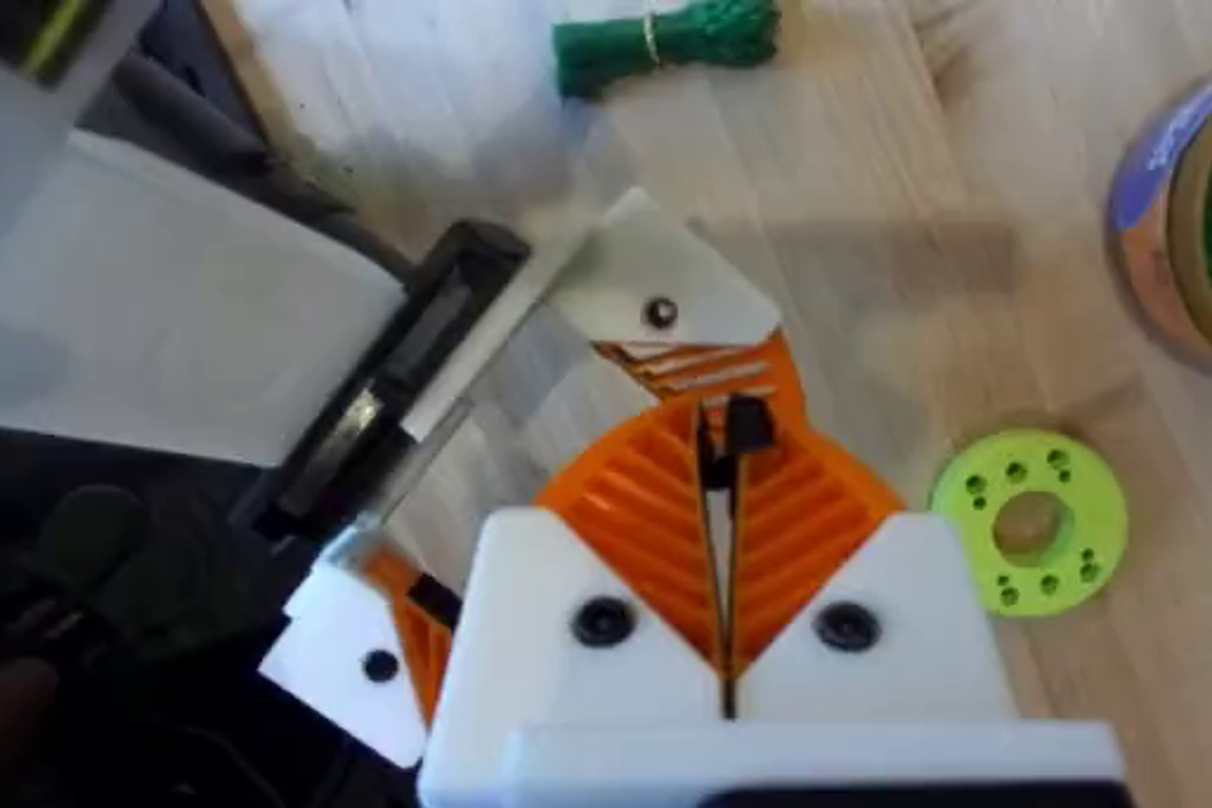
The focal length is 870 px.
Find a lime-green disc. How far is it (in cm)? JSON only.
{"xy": [1019, 461], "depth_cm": 39.7}
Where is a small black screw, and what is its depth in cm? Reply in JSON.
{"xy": [606, 615], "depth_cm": 12.2}
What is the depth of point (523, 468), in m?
0.42
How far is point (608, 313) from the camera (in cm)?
22.5
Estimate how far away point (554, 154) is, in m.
0.40
